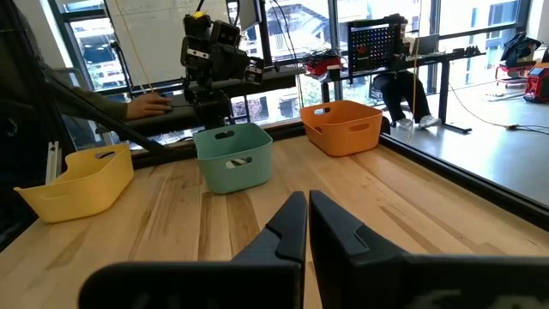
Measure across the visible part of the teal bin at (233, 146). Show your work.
True size: about 13.1 cm
Edges: (199, 165), (270, 150)
Size in pixels = sqrt((270 - 199)^2 + (165 - 150)^2) = 73 px
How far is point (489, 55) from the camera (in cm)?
424.9
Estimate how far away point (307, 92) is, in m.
3.397
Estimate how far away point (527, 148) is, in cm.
228.3
